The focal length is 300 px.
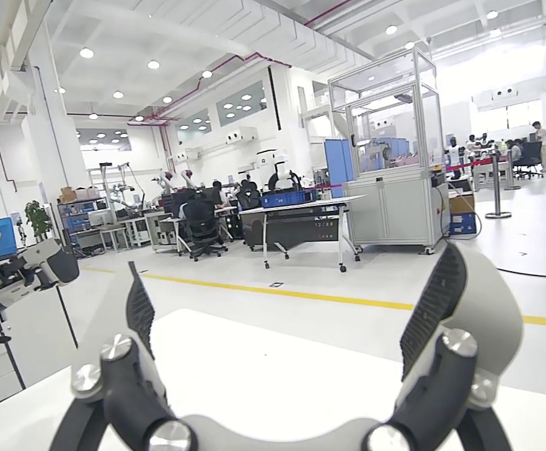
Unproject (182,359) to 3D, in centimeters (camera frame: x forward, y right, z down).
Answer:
(60.7, -19.0, 28.2)

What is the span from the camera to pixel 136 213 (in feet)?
19.526

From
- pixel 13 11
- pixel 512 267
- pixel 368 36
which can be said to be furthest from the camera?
pixel 368 36

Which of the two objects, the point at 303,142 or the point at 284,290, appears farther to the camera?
the point at 303,142

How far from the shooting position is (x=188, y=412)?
1.475ft

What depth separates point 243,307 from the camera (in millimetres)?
2554

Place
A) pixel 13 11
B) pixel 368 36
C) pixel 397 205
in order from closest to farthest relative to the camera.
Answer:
1. pixel 397 205
2. pixel 13 11
3. pixel 368 36

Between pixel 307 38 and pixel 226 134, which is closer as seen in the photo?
pixel 307 38

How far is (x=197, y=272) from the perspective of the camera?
13.089ft

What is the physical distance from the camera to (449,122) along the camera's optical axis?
579.8cm

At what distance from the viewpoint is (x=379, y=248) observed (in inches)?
133.65

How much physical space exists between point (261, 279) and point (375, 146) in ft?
6.071

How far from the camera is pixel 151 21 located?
163.08 inches

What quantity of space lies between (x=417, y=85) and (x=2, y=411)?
3309mm

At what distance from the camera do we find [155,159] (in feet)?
21.291

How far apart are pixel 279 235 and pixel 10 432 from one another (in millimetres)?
3231

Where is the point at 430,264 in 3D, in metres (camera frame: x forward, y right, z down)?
(2.600, 1.407, 0.331)

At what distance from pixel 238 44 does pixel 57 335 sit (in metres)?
5.063

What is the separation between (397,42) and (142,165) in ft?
19.838

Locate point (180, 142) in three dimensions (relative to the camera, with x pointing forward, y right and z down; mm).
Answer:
(6805, -2100, -1948)

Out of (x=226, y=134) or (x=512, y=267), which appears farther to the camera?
(x=226, y=134)

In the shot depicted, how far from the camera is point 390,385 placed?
1.394 feet

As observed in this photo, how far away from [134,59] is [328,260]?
4.878 m
